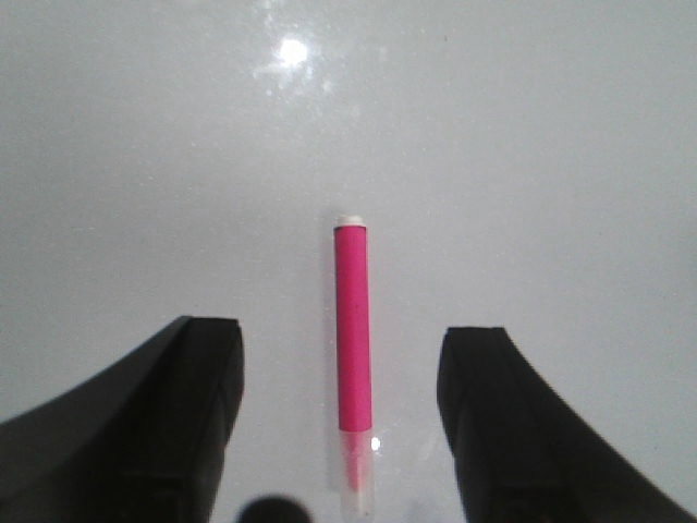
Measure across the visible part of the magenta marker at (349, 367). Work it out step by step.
Physical span ≈ 1.4 cm
Edges: (338, 368), (369, 367)
Apparent span = sqrt((369 - 338)^2 + (368 - 367)^2) = 31 px
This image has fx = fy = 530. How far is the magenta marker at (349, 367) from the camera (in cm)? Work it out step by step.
Distance = focal length * physical span / apparent span = 530 * 1.4 / 31 = 23.9 cm
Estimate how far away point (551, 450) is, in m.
0.08
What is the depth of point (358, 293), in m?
0.24
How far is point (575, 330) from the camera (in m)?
0.26
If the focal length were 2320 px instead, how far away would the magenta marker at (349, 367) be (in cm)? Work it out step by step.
Distance = focal length * physical span / apparent span = 2320 * 1.4 / 31 = 104.8 cm
